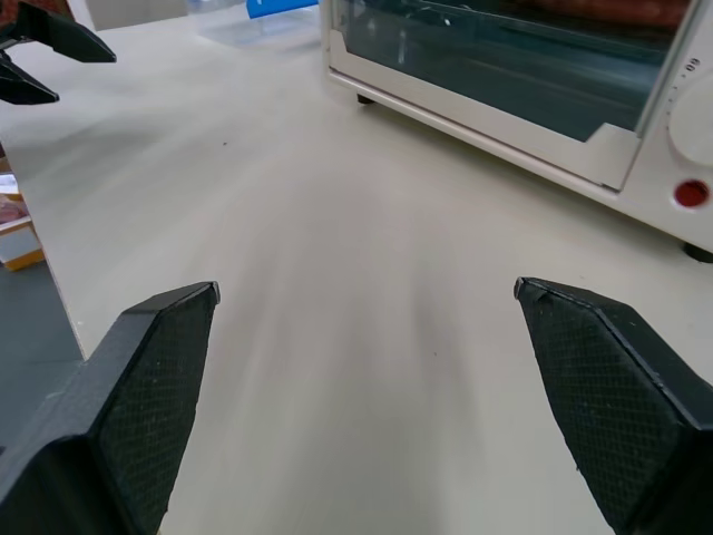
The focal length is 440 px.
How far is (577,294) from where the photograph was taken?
0.08 meters

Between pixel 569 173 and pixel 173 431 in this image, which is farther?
pixel 569 173

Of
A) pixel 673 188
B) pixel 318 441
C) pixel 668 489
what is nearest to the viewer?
pixel 668 489

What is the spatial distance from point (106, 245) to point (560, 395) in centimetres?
24.2

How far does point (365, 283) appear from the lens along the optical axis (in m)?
0.22

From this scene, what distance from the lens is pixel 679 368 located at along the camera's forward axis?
6.4 cm

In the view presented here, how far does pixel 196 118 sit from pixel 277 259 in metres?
0.21

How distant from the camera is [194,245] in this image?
0.24m

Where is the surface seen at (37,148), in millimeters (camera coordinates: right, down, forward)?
(-243, -92, 338)

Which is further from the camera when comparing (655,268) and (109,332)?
(655,268)

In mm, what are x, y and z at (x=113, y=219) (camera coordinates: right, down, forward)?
(-144, -29, 265)

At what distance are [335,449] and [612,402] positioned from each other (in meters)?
0.10

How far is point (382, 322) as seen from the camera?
0.20 meters

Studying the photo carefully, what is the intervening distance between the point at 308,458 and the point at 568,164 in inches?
8.15

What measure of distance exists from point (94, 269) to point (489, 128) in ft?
0.80

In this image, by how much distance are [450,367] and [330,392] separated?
49 millimetres

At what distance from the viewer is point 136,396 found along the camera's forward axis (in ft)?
0.21

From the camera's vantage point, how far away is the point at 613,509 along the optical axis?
0.222ft

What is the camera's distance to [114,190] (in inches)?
11.43

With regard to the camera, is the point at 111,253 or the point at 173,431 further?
the point at 111,253

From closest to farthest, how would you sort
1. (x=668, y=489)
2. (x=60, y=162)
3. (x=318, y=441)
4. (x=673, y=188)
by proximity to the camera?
(x=668, y=489) → (x=318, y=441) → (x=673, y=188) → (x=60, y=162)

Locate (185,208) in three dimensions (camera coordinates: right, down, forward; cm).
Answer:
(-10.1, -3.6, 26.9)

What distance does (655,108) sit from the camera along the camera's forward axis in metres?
0.21
